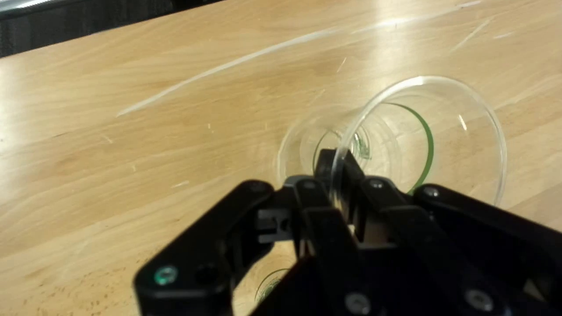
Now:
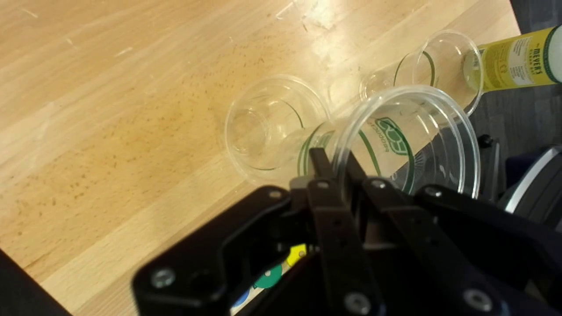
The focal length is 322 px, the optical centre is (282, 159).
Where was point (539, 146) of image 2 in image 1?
out of view
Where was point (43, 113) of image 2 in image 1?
[88, 231]
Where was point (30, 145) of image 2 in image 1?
[67, 258]
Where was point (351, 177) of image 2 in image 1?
on the gripper
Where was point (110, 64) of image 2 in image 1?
[163, 194]
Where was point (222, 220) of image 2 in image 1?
on the gripper
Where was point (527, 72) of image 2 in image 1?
out of view
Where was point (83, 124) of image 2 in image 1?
[121, 246]
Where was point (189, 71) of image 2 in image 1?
hidden
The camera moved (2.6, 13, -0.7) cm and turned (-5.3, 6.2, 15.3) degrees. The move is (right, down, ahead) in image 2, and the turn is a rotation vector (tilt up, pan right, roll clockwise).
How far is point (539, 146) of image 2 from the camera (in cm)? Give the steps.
Same point in image 1: out of view, so can't triangulate
Depth ≈ 210.1 cm
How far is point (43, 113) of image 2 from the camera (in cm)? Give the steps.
Same point in image 1: (88, 231)
Lens distortion: small
Corrected for the turn = (88, 231) rotated by (5.3, -6.2, -15.3) degrees = (67, 260)
Parallax in y = 260 - 113 = 147 px
Pixels from centre = 260 - 159 = 101 px
Depth = (focal length × move down - pixels from centre × move ahead) / parallax = (322 × 13 - 101 × (-0.7)) / 147 = (4186 - (-70.7)) / 147 = 4256.7 / 147 = 29.0 cm
